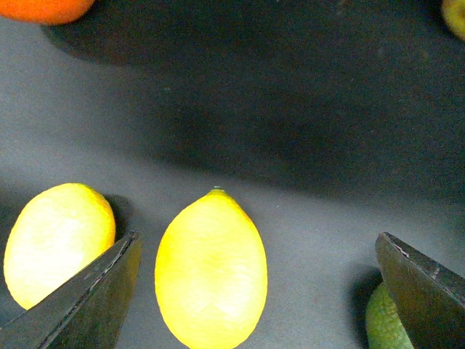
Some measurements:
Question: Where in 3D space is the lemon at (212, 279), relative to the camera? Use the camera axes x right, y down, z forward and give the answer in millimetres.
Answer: (-10, 52, 148)

